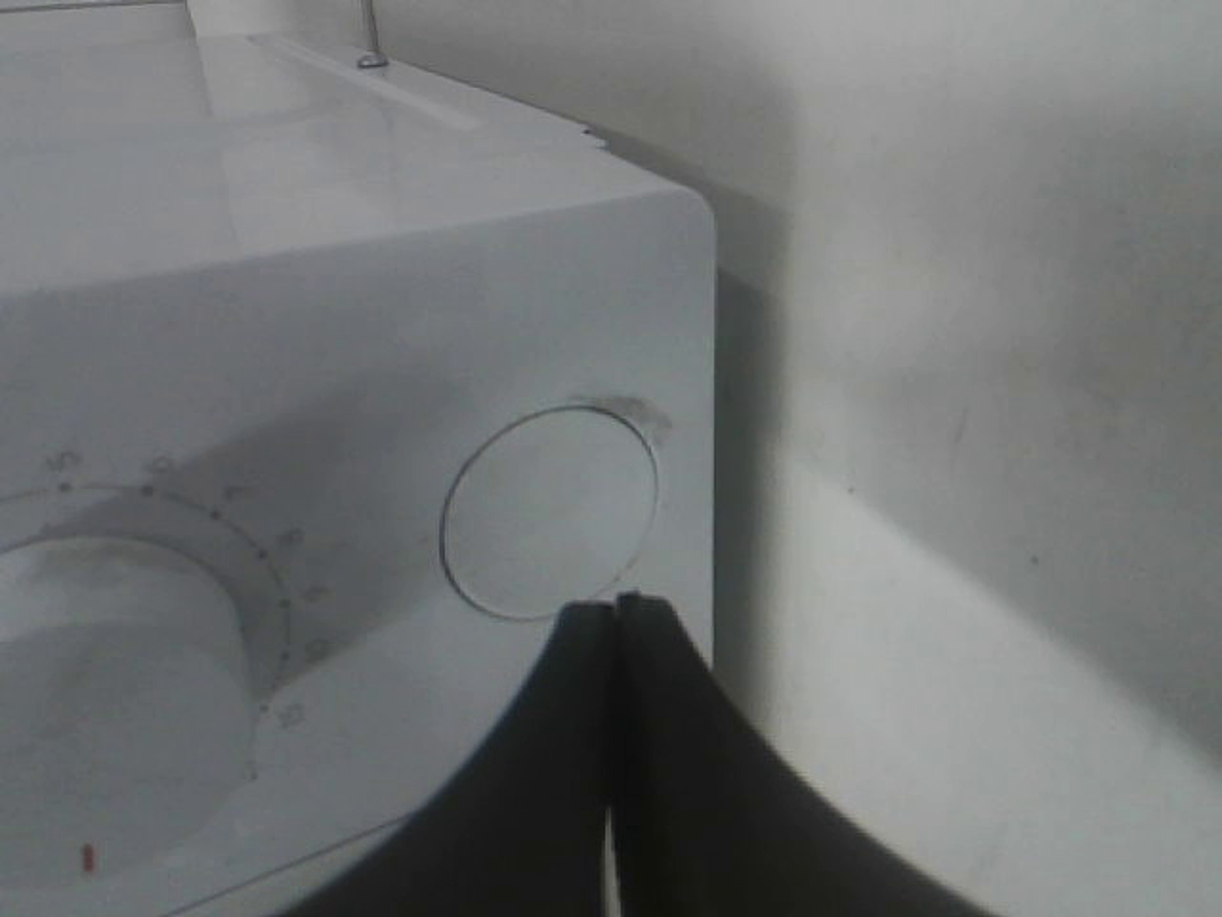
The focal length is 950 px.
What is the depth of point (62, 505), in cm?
10.7
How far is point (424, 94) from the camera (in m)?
0.208
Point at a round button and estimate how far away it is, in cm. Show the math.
Location: (550, 507)
Edge pixels: (442, 550), (658, 472)
Size in pixels = sqrt((658 - 442)^2 + (550 - 472)^2) = 230 px
Real size ≈ 3.4 cm
Depth = focal length * real size / size in pixels = 950 * 3.4 / 230 = 14.0 cm
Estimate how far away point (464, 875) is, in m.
0.063
